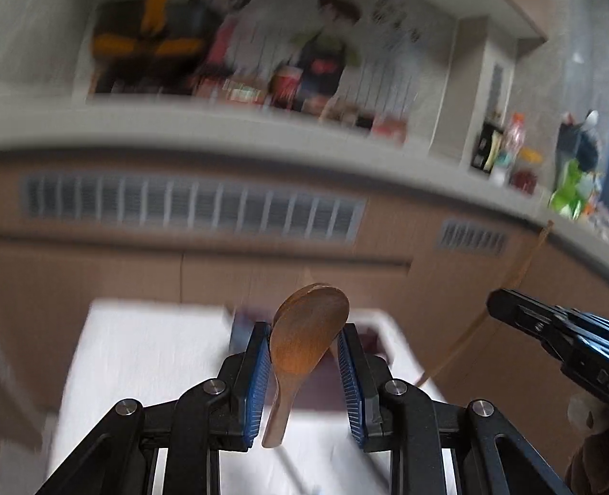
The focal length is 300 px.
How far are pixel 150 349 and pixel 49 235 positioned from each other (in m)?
0.259

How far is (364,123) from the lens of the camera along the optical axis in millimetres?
640

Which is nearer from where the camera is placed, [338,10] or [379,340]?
[379,340]

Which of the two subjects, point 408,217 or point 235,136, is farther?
point 408,217

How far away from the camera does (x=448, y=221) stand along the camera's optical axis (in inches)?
22.29

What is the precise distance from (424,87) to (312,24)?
0.505 metres

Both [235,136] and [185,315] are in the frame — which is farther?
[185,315]

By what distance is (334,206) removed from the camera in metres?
0.478

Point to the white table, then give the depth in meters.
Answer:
[149, 350], 0.366 meters

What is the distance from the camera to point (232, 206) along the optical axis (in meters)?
0.429

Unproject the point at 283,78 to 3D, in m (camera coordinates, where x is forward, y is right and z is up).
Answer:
(0.785, -0.061, 0.510)

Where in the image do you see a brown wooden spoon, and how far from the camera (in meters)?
[304, 336], 0.113 meters

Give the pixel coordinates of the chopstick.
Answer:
(476, 327)

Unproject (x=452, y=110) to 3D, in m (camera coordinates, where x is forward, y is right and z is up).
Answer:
(0.980, 0.591, 0.548)

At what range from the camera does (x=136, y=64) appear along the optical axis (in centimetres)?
42.4

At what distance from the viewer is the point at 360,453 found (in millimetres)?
297

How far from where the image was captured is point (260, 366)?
0.095 metres

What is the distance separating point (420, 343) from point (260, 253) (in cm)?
52.5

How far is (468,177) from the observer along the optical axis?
499 millimetres

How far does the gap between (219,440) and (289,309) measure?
5.5 cm
